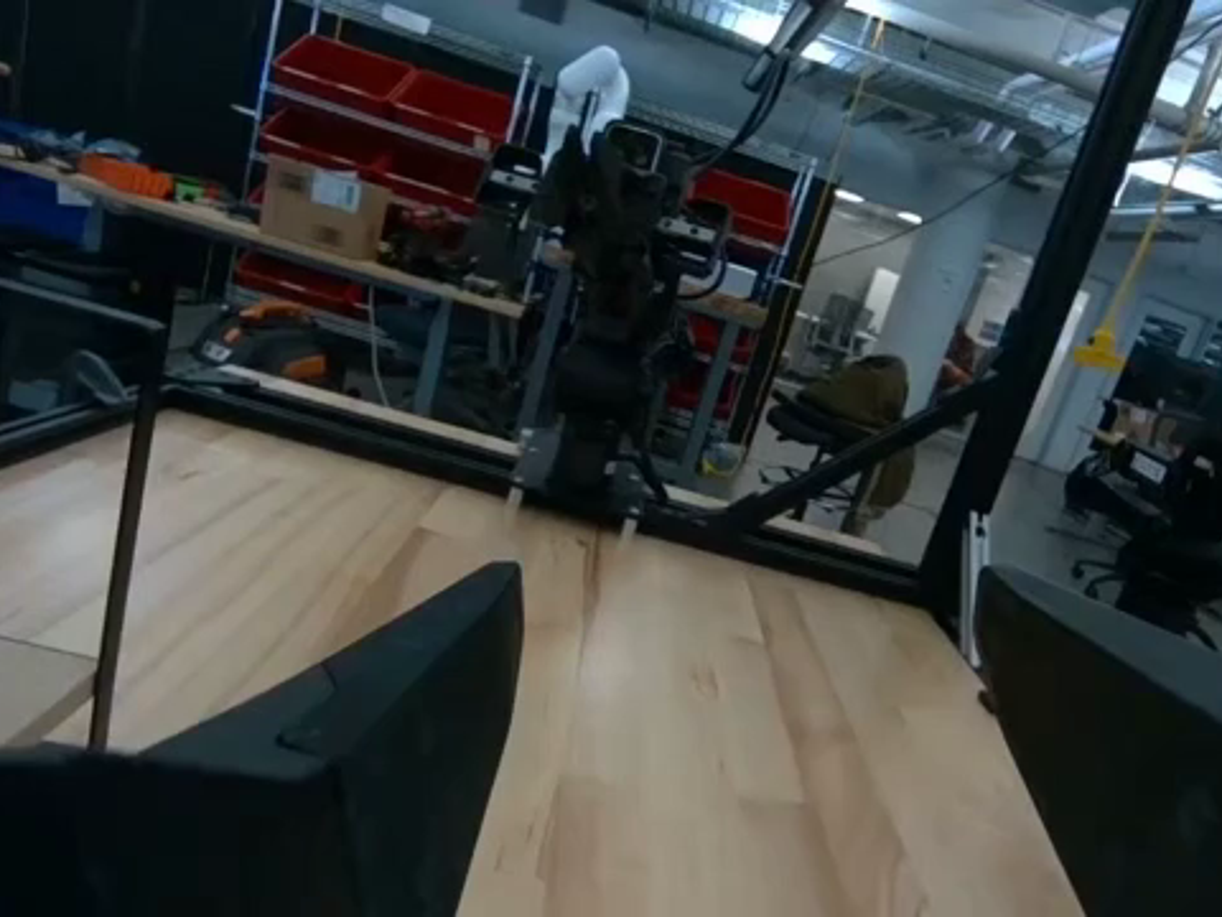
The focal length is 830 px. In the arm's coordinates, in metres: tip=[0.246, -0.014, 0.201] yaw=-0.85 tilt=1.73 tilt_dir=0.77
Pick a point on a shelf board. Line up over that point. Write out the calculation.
Shelf board: at (29, 683)
Spot straight below the gripper: below the image
Error right in the image ~ -0.209 m
Error up in the image ~ 0.167 m
Image right, in the arm's axes = (cos(yaw), sin(yaw)) = (cos(-0.85), sin(-0.85)) = (0.660, -0.751)
Image up, in the arm's axes = (-sin(yaw), cos(yaw)) = (0.751, 0.660)
Move = error right * image right + error up * image up = -0.209 * (0.660, -0.751) + 0.167 * (0.751, 0.660) = (-0.013, 0.267) m
Target = tip + move = (0.246, -0.014) + (-0.013, 0.267) = (0.233, 0.253) m
Distance to move = sqrt((-0.013)**2 + 0.267**2) = 0.267 m
Lined up to begin with (within 0.02 m)? 0.267 >= 0.02, so no
